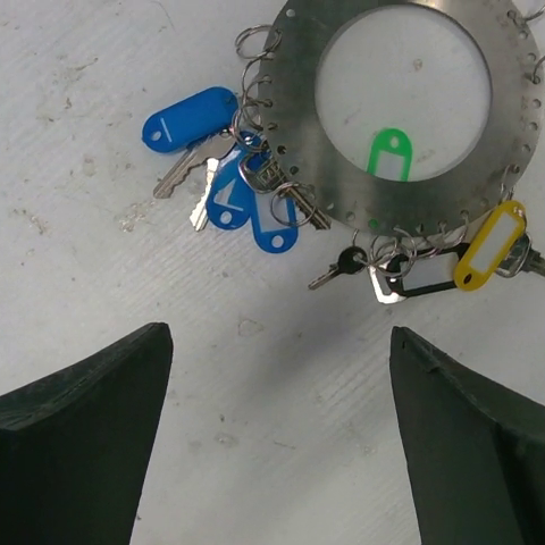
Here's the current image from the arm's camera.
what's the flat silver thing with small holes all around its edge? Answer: a metal ring holding keys
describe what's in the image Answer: A gripper's two dark fingers over a scuffed white surface, with a big metal ring holding keys and blue, green, yellow and black tags.
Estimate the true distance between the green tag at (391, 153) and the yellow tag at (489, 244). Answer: 6 centimetres
